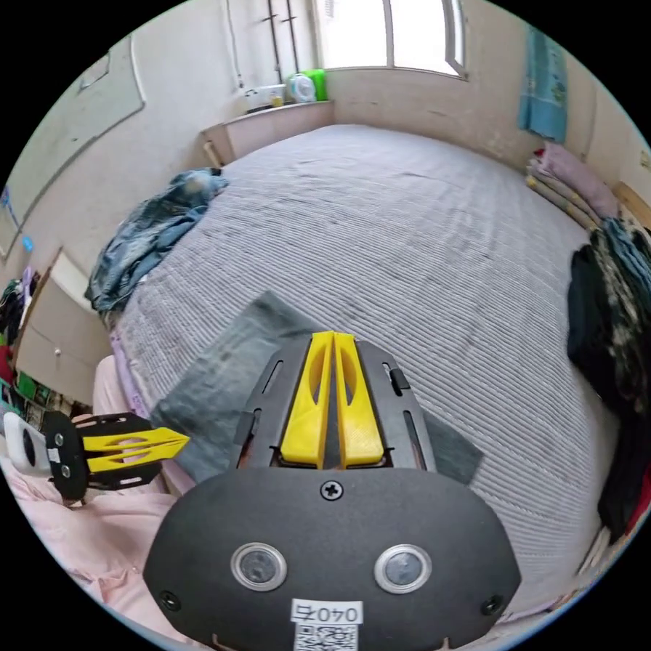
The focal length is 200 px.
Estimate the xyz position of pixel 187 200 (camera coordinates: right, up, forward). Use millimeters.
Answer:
(-524, 473, 589)

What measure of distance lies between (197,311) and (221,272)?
10.4 cm

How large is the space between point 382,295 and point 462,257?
9.31 inches

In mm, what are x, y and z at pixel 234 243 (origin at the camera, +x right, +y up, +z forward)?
(-234, 208, 471)

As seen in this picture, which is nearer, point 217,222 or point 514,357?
point 514,357

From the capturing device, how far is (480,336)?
0.932 feet

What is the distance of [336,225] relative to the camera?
46.7cm

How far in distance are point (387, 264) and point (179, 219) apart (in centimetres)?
71.2

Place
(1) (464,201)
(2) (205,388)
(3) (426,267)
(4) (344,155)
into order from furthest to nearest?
(4) (344,155) → (1) (464,201) → (3) (426,267) → (2) (205,388)

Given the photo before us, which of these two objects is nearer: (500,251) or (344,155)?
(500,251)

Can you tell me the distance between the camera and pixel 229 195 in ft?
2.19

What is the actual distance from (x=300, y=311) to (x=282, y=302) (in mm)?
38

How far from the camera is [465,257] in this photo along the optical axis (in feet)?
1.26

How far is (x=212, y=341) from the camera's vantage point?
1.051 ft

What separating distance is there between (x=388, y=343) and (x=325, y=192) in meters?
0.54

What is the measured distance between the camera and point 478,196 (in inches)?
21.47

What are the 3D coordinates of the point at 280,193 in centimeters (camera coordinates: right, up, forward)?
(-15.7, 44.3, 60.2)

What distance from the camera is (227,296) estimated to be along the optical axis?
1.233 ft

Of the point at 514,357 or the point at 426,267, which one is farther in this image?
the point at 426,267

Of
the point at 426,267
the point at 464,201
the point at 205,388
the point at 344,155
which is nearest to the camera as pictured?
the point at 205,388

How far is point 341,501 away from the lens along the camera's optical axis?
0.04m

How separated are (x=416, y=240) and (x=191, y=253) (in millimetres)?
582

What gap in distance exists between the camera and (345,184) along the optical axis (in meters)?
0.60
